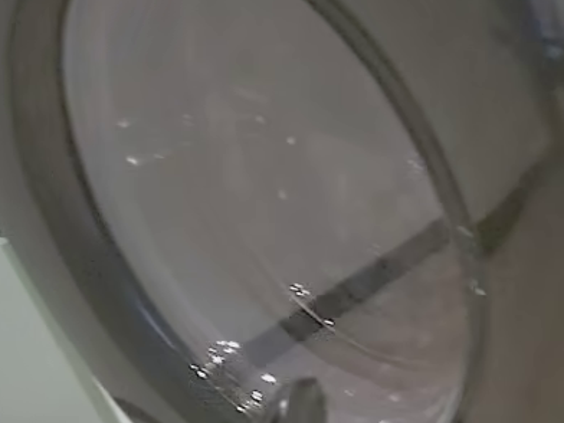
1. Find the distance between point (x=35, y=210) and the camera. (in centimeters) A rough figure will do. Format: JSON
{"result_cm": 51}
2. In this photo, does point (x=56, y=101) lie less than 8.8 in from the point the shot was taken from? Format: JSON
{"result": false}
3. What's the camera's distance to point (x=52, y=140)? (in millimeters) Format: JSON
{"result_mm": 484}
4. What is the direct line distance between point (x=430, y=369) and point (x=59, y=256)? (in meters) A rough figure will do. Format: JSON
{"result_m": 0.28}
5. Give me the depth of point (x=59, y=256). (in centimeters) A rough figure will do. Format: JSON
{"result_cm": 52}
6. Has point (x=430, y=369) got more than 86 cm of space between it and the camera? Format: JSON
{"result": false}
